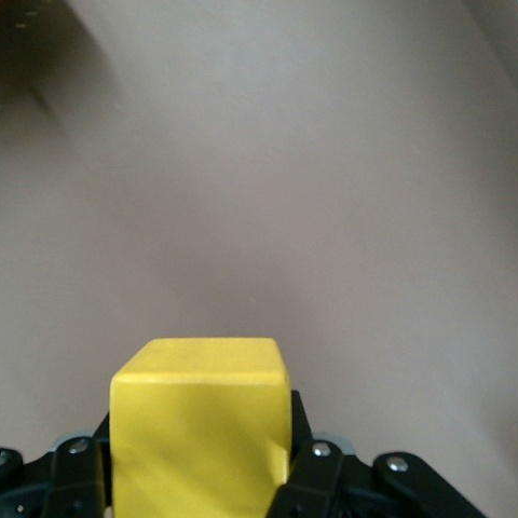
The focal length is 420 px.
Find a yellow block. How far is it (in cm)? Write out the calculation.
Pixel: (201, 412)
Opposite edges: (110, 427), (290, 427)
Apparent size = 290 − 110 = 180 px
Real size ≈ 5.1 cm
Depth = focal length × real size / apparent size = 420 × 5.1 / 180 = 11.9 cm
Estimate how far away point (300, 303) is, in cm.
51.2
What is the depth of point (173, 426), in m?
0.118
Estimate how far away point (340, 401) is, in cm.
52.9
